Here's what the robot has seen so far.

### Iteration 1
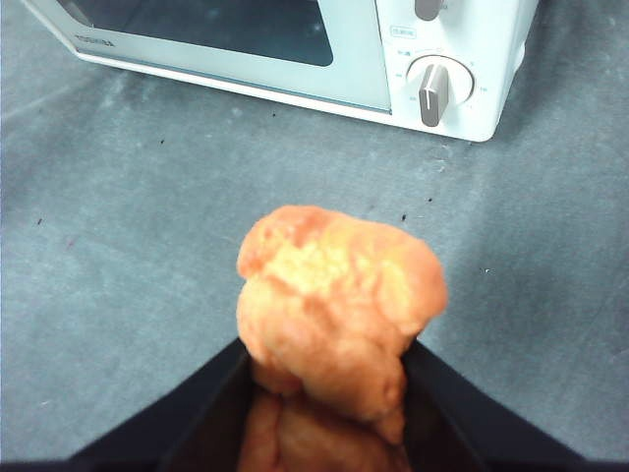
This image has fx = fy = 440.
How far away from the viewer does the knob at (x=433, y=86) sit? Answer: Somewhere near 22.4 centimetres.
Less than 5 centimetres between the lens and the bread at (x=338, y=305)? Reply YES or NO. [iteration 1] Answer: NO
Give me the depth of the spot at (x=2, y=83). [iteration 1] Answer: 45.5 centimetres.

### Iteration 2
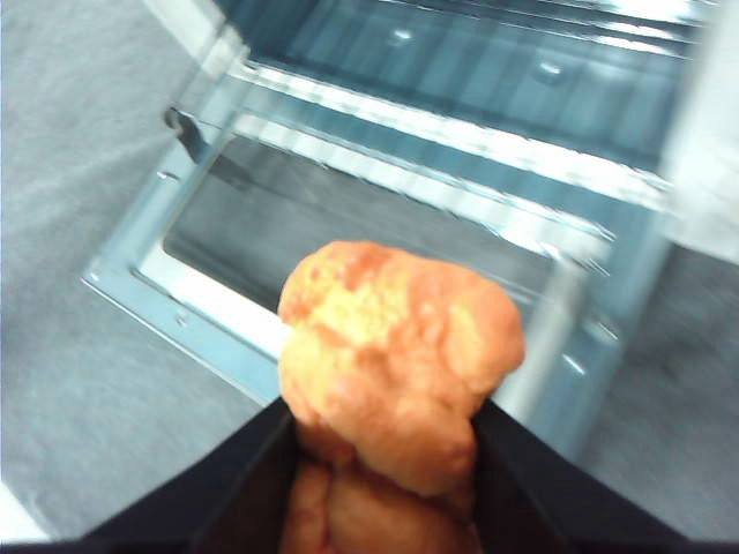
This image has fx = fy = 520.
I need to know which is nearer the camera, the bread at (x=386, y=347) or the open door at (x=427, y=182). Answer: The bread is nearer the lens.
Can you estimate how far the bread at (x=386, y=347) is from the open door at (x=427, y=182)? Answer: Best guess: 23.0 centimetres.
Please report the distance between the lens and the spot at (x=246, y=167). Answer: Depth: 37.2 centimetres.
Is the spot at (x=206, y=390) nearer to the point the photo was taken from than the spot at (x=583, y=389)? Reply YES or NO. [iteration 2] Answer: NO
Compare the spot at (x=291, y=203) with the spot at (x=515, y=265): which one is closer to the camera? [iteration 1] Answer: Going with the spot at (x=515, y=265).
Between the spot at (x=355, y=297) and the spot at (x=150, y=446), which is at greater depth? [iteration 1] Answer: That's the spot at (x=355, y=297).
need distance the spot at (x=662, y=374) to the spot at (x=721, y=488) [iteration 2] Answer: Around 5.2 centimetres, point to point.
